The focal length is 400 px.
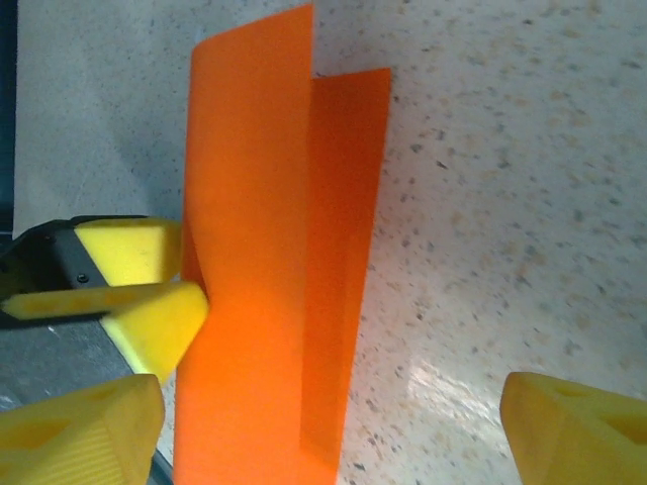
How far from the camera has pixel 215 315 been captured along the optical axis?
15.6 cm

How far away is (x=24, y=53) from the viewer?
49.9 cm

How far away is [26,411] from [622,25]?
16.3cm

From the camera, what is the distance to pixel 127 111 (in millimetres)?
303

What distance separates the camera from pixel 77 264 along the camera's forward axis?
8.22 inches

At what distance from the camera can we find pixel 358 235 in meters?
0.16

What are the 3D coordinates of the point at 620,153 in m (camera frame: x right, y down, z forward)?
(0.079, -0.025, 0.104)

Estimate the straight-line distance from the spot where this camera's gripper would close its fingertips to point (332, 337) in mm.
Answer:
68

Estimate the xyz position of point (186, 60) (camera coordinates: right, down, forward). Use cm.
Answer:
(-8.6, -11.7, 24.5)

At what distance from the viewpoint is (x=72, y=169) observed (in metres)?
0.39

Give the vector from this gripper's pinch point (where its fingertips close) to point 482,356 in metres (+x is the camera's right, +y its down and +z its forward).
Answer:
(0.051, 0.001, 0.037)

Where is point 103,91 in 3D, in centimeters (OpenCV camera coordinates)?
(-18.8, -13.2, 33.3)

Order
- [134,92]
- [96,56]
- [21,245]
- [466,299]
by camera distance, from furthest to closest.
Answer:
[96,56] → [134,92] → [21,245] → [466,299]

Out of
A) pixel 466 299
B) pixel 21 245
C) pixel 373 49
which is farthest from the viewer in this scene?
pixel 21 245

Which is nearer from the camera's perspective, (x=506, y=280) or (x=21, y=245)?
(x=506, y=280)

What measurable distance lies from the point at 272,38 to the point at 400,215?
0.08m

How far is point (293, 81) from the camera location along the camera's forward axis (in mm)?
132

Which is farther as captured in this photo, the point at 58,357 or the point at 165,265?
the point at 165,265

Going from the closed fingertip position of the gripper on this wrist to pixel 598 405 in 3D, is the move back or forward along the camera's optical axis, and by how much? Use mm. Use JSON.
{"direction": "back", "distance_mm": 22}

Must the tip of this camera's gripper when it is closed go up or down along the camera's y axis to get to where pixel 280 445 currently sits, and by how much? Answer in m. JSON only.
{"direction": "down", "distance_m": 0.044}

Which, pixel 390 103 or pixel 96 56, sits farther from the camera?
pixel 96 56

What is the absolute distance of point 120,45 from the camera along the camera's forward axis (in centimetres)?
30.9

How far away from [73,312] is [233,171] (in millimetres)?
71

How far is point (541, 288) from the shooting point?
0.12 m

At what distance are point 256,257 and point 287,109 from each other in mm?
53

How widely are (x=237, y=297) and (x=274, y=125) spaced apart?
6.4 centimetres

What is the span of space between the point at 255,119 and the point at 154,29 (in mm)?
193
